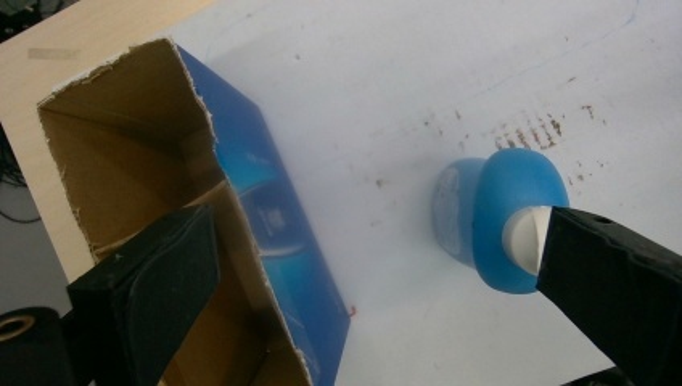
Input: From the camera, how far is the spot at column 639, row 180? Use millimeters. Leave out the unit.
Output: 334
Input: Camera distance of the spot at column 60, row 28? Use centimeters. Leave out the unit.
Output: 39.7
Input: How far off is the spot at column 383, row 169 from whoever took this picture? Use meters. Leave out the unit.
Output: 0.357
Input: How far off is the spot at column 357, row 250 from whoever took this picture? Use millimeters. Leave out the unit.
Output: 362
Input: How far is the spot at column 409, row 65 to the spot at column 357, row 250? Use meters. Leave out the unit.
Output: 0.195
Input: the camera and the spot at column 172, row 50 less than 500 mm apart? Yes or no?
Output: Yes.
